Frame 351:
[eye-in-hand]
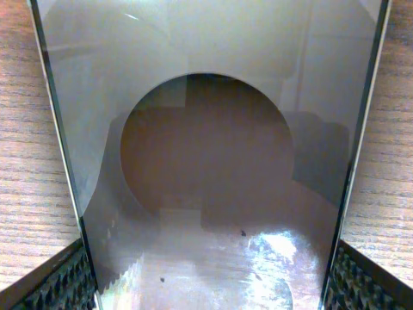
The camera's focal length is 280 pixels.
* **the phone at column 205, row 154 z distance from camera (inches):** 3.0
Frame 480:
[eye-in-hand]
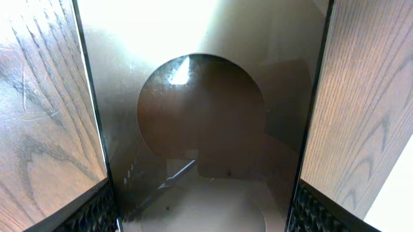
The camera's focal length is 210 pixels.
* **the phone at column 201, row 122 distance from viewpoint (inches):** 3.2
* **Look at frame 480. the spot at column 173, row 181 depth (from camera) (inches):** 3.4
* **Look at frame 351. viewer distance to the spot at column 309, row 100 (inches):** 2.8
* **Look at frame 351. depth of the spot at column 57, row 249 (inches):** 3.9
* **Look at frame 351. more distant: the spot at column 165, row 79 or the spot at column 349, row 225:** spot at column 349, row 225
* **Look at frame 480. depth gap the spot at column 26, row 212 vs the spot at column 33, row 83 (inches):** 2.6
